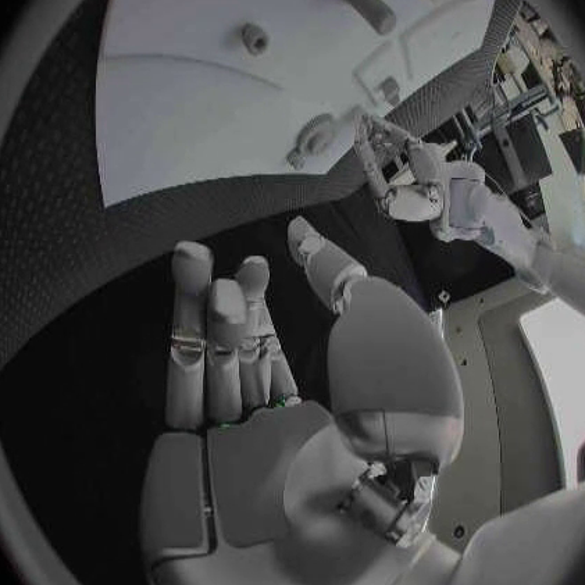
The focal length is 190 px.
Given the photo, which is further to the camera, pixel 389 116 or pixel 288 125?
pixel 389 116

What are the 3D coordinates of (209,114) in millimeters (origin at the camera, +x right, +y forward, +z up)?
(-67, 113, 112)

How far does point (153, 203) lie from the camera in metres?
0.156

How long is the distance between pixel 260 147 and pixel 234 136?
0.044 metres

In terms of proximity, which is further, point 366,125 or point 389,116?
point 389,116

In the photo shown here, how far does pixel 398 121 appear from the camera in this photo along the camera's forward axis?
0.300 m

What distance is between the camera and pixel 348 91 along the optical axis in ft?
0.539

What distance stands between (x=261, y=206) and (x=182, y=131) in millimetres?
241

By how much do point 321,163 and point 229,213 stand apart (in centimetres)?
18.6

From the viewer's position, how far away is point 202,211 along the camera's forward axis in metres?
0.233

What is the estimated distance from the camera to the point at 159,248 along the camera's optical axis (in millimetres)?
224

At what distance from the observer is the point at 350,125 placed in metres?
0.242

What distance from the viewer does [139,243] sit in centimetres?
18.6

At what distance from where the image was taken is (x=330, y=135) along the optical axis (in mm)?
214

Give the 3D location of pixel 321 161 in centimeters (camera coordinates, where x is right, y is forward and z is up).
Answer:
(5.3, 31.3, 19.7)

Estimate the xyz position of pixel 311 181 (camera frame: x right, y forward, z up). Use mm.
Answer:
(42, 384, 199)

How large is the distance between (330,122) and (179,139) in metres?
0.176

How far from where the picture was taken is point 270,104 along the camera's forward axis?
0.454 ft

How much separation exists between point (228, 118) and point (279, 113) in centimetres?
5.6

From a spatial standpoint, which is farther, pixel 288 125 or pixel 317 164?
pixel 317 164
